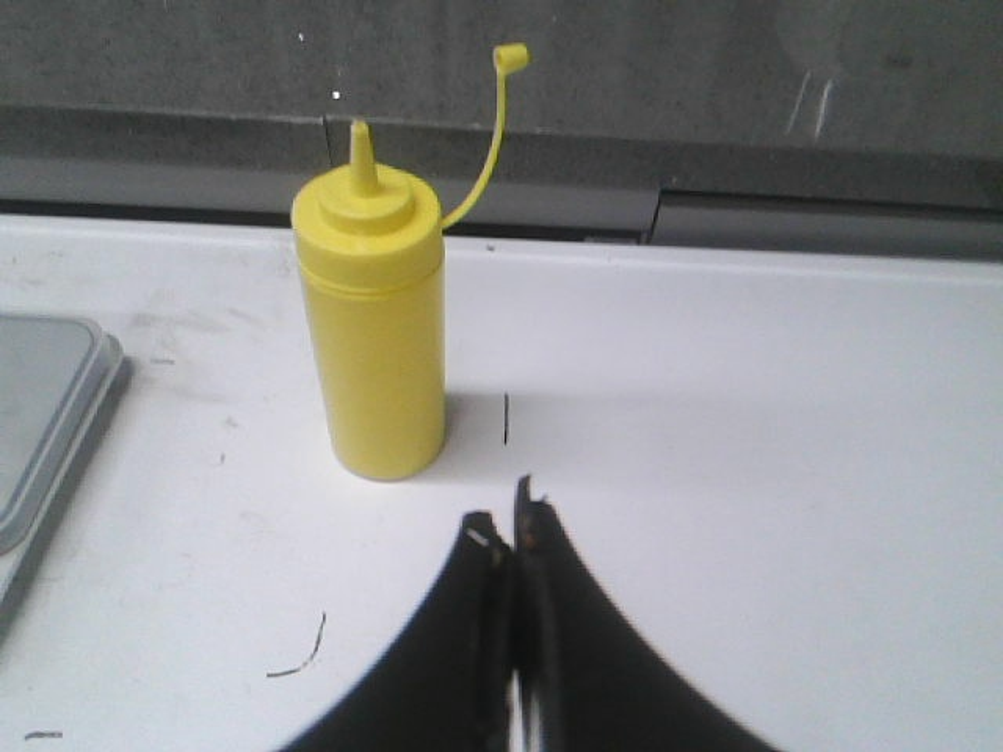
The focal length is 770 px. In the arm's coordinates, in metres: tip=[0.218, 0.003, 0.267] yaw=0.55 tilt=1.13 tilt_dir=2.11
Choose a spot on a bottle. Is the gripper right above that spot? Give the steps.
Bottle: pixel (373, 336)
Spot straight below the gripper: below the image
Offset right in the image ≈ -0.054 m
Offset up in the image ≈ 0.174 m
Image right, in the arm's axes = (cos(yaw), sin(yaw)) = (cos(0.55), sin(0.55)) = (0.853, 0.523)
Image up, in the arm's axes = (-sin(yaw), cos(yaw)) = (-0.523, 0.853)
Move = offset right × image right + offset up × image up = -0.054 × (0.853, 0.523) + 0.174 × (-0.523, 0.853) = (-0.137, 0.120) m
Target = tip + move = (0.218, 0.003) + (-0.137, 0.120) = (0.081, 0.123) m
Length of the move = √((-0.137)² + 0.120²) = 0.182 m
Lined up (within 0.02 m)? 0.182 ≥ 0.02, so no
